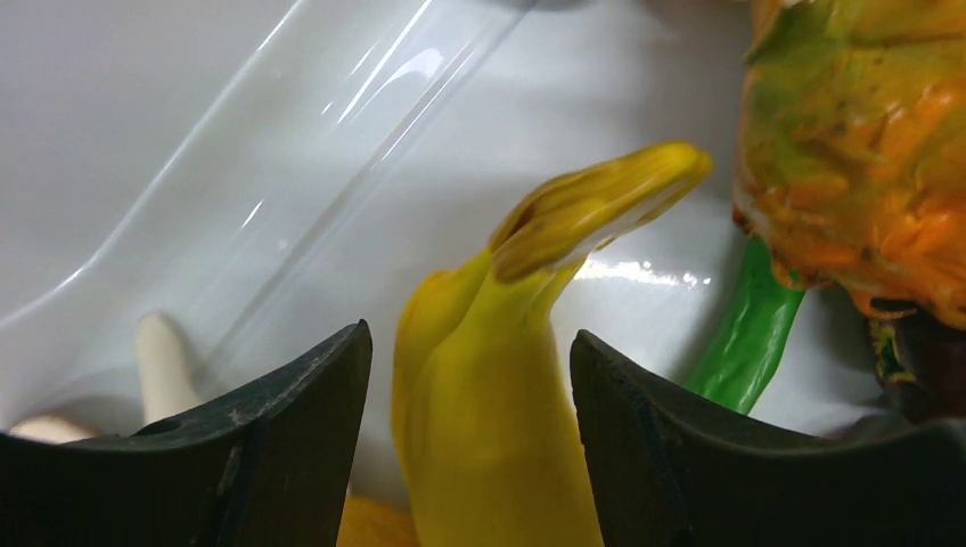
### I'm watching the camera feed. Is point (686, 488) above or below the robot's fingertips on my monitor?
below

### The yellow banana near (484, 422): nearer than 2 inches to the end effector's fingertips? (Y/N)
Y

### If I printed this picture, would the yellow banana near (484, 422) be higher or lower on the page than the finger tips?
lower

